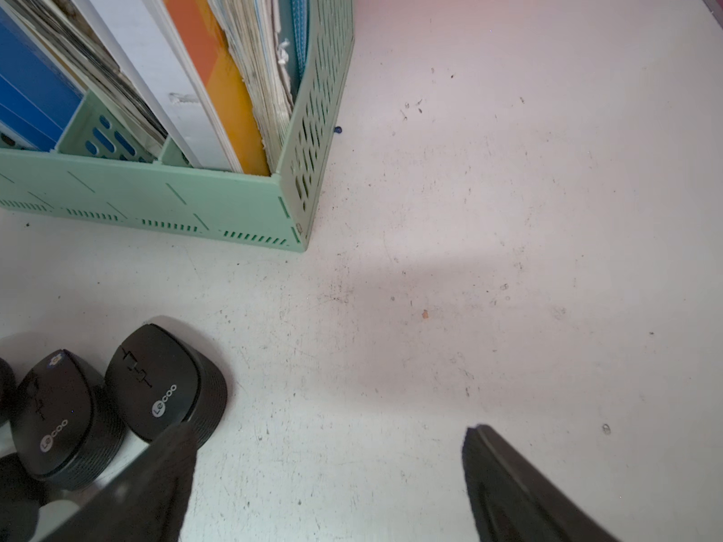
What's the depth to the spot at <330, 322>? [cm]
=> 23.5 cm.
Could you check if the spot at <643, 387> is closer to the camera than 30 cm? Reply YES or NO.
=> YES.
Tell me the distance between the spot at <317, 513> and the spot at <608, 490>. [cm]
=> 17.8 cm.
